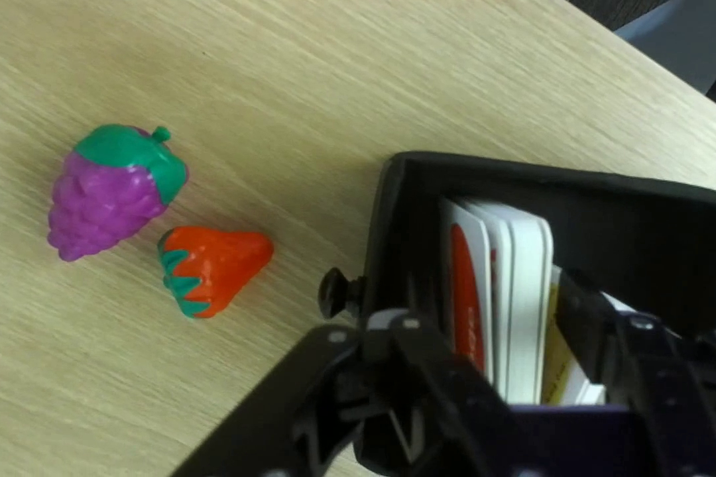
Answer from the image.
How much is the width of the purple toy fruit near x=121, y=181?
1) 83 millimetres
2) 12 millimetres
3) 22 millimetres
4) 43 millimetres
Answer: 4
